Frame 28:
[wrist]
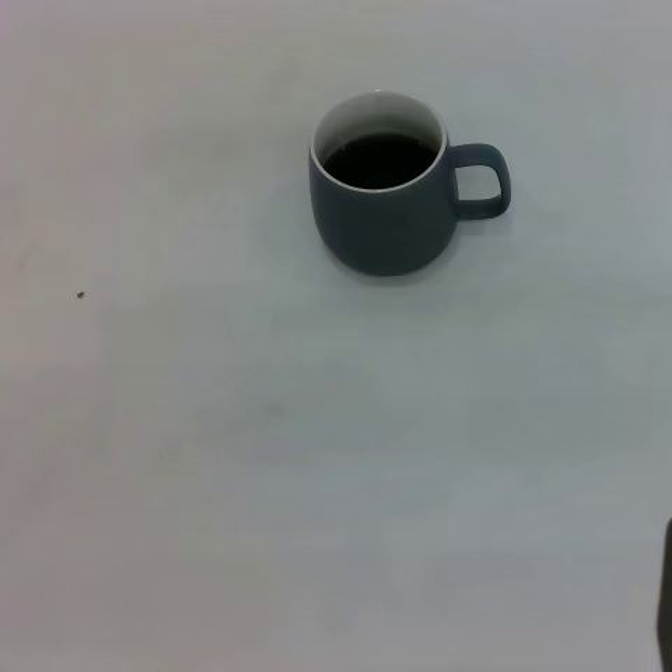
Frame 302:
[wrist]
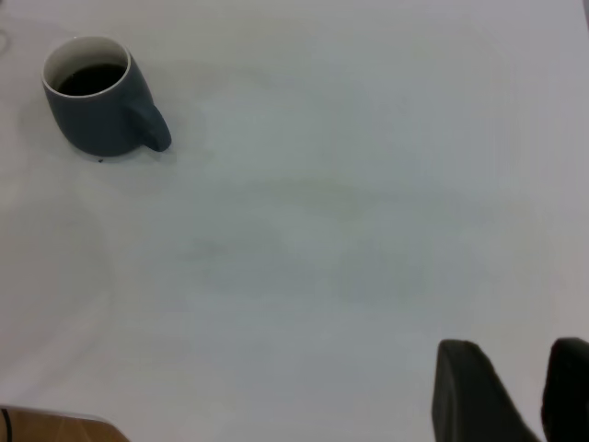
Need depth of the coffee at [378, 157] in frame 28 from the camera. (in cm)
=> 56.9
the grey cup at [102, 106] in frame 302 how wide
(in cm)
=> 9.6
